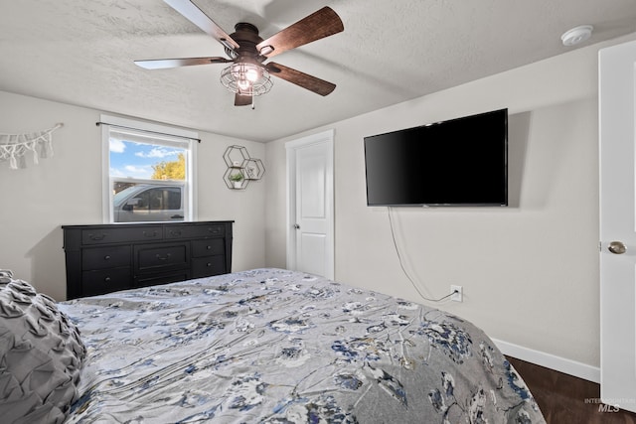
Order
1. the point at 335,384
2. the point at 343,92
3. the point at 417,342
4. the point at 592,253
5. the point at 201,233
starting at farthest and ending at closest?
the point at 201,233, the point at 343,92, the point at 592,253, the point at 417,342, the point at 335,384

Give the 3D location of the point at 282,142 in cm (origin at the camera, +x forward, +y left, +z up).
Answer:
(438, 53, 104)

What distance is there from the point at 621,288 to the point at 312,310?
1780mm

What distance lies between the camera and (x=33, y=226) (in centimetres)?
277

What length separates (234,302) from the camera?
1.58m

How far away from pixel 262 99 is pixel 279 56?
836 millimetres

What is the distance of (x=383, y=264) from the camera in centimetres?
315

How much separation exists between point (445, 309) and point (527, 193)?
47.9 inches

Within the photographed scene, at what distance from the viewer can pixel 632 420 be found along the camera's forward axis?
1.65m

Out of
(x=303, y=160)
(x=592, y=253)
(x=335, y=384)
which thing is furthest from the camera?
(x=303, y=160)

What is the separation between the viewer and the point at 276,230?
4.47 m

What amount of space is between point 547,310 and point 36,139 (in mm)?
4597

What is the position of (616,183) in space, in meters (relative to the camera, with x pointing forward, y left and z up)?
(1.70, -1.73, 0.17)

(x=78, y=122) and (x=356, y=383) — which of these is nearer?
(x=356, y=383)

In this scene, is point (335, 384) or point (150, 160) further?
point (150, 160)

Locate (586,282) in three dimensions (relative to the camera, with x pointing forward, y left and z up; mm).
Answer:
(2000, -1840, -483)

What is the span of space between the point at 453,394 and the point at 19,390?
121 cm

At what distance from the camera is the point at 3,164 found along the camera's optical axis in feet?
8.63

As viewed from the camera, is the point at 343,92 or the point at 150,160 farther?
the point at 150,160

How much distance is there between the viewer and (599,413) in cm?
170

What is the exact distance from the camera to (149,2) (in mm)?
1544

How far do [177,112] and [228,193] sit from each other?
1327 mm

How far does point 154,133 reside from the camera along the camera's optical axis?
3.53 m
